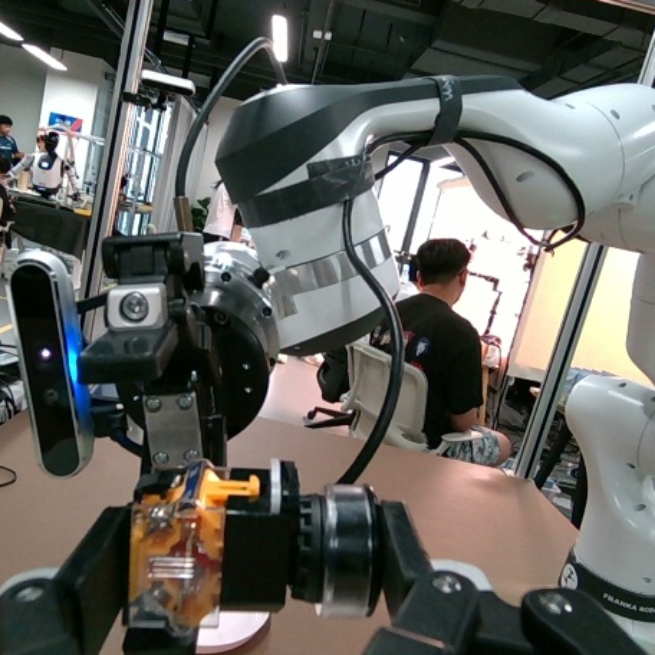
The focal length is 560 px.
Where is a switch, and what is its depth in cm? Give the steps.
Pixel: (206, 543)
Edges: (131, 530), (221, 561)
Apparent size = √((221 - 131)² + (561 - 530)²) = 95 px
Physical size ≈ 2.4 cm
Depth = focal length × physical size / apparent size = 560 × 2.4 / 95 = 14.1 cm
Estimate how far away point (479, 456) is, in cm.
214.7
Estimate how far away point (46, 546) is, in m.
0.77
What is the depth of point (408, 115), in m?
0.40
